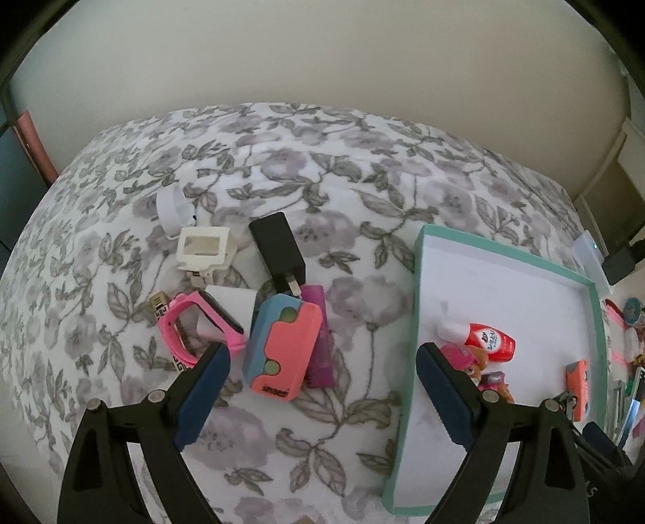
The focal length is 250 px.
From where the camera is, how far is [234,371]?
0.563 feet

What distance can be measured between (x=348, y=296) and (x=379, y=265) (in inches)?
1.65

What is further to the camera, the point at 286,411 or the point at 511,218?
the point at 511,218

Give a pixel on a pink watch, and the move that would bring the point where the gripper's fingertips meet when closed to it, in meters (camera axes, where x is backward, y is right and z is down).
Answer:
(198,329), offset (-0.031, -0.089, 0.003)

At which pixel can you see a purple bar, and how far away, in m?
(319, 343), 0.174 m

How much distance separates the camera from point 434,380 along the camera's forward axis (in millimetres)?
88

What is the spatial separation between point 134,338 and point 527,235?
18.09 inches

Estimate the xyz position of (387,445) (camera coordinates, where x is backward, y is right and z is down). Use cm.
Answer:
(-14.7, 4.9, 12.4)

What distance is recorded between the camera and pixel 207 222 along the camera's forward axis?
0.238 m

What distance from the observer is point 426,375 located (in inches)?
3.79

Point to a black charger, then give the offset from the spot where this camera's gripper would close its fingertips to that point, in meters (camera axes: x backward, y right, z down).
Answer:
(278, 247), offset (-0.048, -0.031, -0.056)

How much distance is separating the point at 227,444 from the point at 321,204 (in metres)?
0.235

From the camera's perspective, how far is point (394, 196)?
0.840 ft

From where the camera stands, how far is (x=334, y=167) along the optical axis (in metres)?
0.266

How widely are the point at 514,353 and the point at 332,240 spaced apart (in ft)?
0.683

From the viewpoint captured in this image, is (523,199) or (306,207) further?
(523,199)

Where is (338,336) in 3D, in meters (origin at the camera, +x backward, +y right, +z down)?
(-0.187, 0.013, 0.046)

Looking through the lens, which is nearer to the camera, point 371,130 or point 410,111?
point 371,130

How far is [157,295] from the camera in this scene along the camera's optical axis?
0.178 m

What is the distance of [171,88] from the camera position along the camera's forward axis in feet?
1.213
